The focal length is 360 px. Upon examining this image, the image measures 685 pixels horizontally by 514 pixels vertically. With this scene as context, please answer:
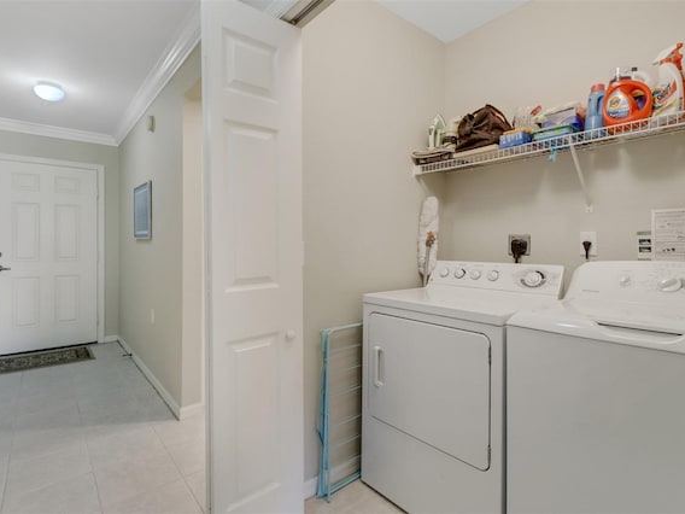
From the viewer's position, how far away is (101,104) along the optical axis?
327 cm

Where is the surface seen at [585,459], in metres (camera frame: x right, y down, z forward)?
(0.73, 0.60, 1.09)

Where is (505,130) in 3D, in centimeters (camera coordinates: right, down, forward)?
(83, -64, 185)

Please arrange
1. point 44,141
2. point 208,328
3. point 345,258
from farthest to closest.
point 44,141
point 345,258
point 208,328

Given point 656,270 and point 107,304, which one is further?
point 107,304

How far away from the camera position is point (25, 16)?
206 cm

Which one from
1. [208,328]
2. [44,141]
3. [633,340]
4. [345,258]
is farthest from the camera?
[44,141]

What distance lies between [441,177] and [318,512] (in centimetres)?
194

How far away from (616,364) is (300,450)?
1206 millimetres

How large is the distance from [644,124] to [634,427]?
1.12 m

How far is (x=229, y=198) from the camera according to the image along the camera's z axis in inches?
51.6

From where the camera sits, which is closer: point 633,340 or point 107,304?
point 633,340

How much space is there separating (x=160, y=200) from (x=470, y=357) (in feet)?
8.18

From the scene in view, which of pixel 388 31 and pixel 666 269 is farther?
pixel 388 31

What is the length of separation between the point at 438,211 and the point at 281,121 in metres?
1.17

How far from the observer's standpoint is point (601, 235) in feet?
5.59

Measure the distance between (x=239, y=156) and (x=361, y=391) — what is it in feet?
4.32

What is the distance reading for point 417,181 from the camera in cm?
217

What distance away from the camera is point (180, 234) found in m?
2.41

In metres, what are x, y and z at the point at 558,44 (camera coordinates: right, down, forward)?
(1.10, -1.08, 1.84)

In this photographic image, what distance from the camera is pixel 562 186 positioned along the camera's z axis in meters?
1.84

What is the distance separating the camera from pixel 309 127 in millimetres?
1705

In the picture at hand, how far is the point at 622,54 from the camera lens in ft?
5.37
